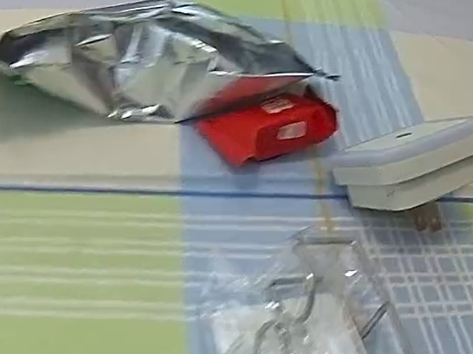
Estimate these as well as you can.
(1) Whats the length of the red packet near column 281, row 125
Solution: 6.4 centimeters.
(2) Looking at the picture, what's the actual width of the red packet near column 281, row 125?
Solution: 2.8 centimeters.
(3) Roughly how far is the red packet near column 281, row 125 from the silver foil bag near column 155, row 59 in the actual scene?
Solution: 7.1 centimeters.
